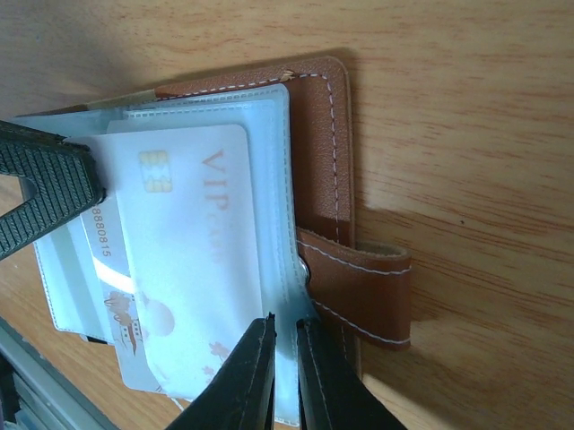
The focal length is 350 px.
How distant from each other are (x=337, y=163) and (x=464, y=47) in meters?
0.031

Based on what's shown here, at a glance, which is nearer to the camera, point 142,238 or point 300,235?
point 300,235

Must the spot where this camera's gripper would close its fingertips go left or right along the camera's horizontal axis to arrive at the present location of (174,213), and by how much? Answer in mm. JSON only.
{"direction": "left", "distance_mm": 31}

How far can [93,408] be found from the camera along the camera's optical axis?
240 millimetres

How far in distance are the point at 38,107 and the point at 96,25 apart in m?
0.061

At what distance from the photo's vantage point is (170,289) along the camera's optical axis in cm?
10.6

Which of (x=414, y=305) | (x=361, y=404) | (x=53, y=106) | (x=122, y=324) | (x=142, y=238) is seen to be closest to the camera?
(x=361, y=404)

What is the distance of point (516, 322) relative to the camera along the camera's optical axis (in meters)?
0.069

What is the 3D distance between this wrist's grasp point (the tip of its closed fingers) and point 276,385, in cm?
1.6

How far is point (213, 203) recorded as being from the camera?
0.090m

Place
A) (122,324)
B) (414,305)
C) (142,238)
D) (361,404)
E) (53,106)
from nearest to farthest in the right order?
(361,404), (414,305), (142,238), (122,324), (53,106)

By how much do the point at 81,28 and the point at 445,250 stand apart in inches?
5.36

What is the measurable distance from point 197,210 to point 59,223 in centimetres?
4.0

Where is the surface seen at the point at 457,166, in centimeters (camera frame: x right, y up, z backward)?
(3.4, 0.9, -6.8)

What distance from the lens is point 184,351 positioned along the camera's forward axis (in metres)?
0.113

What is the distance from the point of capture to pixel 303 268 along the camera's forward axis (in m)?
0.083

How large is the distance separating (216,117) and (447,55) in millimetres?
51

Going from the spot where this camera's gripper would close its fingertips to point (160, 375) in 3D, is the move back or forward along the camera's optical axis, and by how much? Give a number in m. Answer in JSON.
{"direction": "forward", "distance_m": 0.025}

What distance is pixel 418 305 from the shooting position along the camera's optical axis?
80 millimetres

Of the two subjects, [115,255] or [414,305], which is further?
[115,255]

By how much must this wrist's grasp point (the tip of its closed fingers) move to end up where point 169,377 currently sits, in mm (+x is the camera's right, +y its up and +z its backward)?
(-40, -22, -24)

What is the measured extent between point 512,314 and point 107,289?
0.393 feet

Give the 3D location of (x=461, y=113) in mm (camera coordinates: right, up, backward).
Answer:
(33, 18, -65)

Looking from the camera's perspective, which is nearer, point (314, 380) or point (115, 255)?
point (314, 380)

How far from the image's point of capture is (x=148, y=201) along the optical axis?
3.89 inches

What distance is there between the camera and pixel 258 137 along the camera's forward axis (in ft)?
0.264

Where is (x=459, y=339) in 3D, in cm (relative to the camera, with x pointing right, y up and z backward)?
(3.8, -2.8, -7.7)
